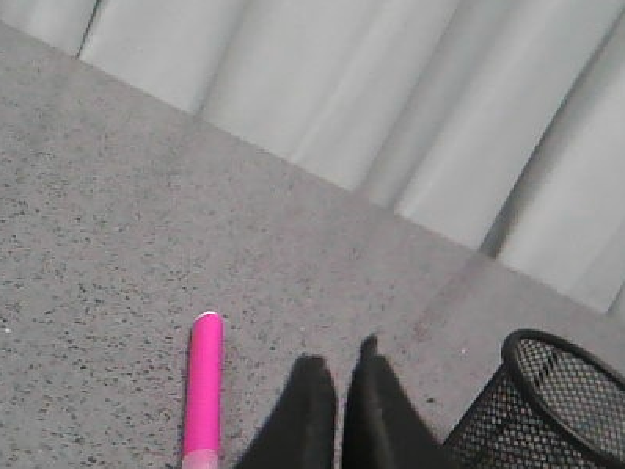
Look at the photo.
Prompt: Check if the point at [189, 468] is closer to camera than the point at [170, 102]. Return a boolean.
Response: true

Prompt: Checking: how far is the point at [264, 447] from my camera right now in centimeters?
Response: about 9 cm

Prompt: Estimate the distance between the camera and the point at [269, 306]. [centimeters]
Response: about 46 cm

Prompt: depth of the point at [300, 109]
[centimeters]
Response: about 67 cm

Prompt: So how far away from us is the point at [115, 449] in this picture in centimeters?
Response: about 32 cm

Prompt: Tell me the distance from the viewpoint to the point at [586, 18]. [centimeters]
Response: about 63 cm

